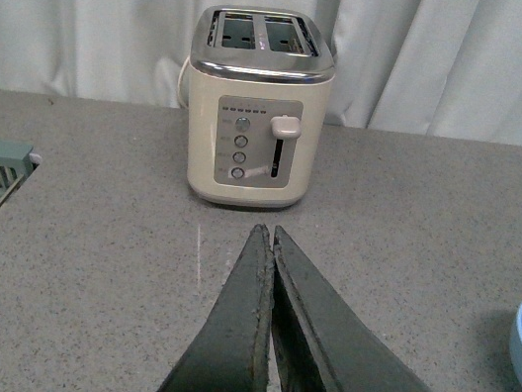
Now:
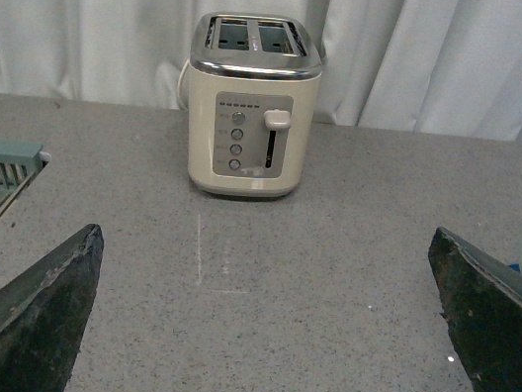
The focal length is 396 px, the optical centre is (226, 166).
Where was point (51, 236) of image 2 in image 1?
[38, 249]
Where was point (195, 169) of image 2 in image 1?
[195, 177]
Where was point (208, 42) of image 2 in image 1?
[210, 38]
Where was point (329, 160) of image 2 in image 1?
[338, 166]
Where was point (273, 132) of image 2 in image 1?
[280, 140]
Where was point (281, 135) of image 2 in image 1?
[289, 143]
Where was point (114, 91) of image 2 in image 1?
[110, 88]
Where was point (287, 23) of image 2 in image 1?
[296, 18]
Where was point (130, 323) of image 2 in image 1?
[120, 352]
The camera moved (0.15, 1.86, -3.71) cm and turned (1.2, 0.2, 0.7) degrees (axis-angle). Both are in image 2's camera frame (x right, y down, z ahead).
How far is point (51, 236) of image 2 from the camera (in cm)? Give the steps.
In image 1: (38, 249)
Lens distortion: small
Corrected for the turn = (38, 249) rotated by (-1.2, -0.2, -0.7) degrees = (37, 260)
Parallax in y = 260 - 236 = 24 px
Pixels from centre = 260 - 166 = 94 px
Depth = (focal length * move down - pixels from centre * move ahead) / parallax = (396 * 1.86 - 94 * (-3.71)) / 24 = (736.56 - (-348.74)) / 24 = 1085.3 / 24 = 45.2 cm
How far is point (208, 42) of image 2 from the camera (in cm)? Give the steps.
In image 1: (210, 38)
Lens distortion: small
Corrected for the turn = (210, 38) rotated by (-1.2, -0.2, -0.7) degrees = (207, 47)
Parallax in y = 47 - 42 = 5 px, too small to triangulate
Estimated depth ≈ 48.7 cm
